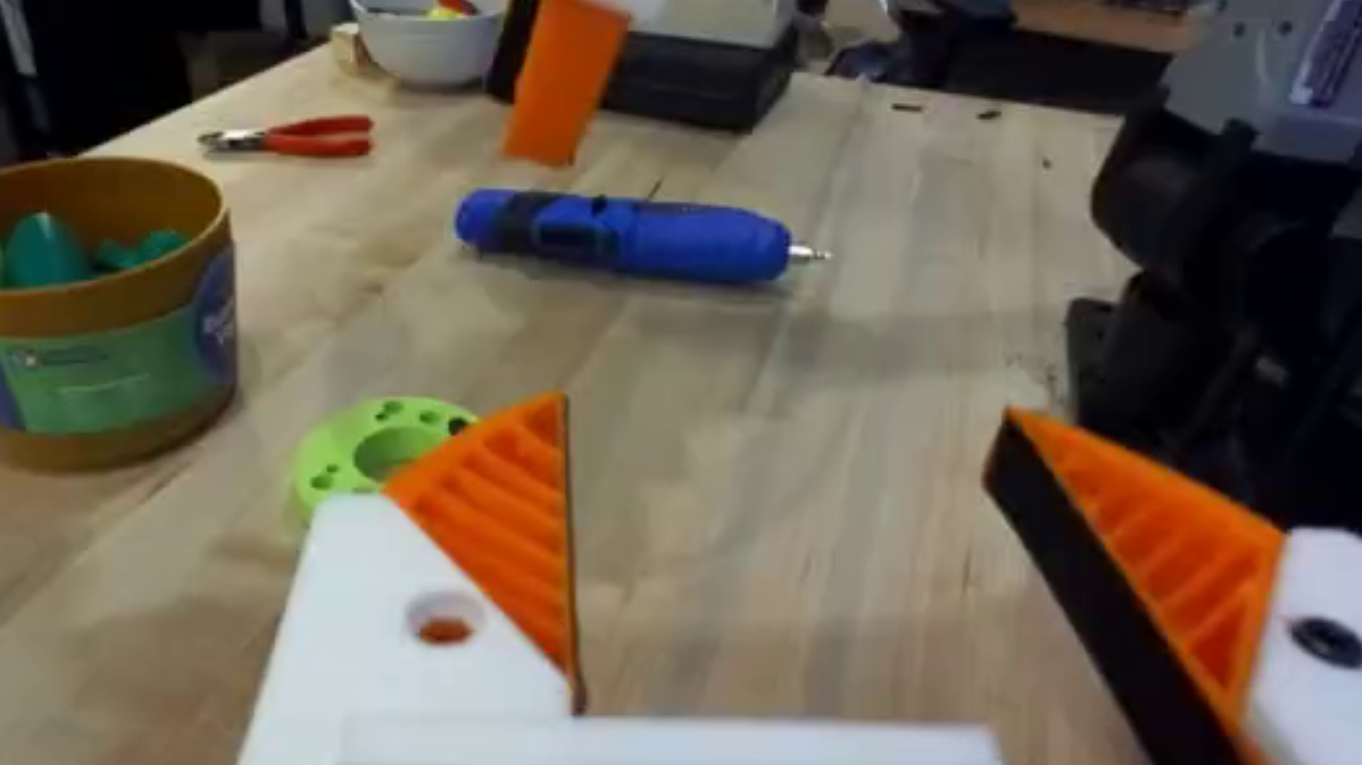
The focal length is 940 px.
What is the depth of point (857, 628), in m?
0.364
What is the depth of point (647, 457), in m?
0.446
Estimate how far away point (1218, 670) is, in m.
0.159
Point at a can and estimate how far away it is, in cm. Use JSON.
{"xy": [66, 309], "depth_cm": 36.8}
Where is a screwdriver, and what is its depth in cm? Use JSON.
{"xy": [618, 234], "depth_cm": 56.4}
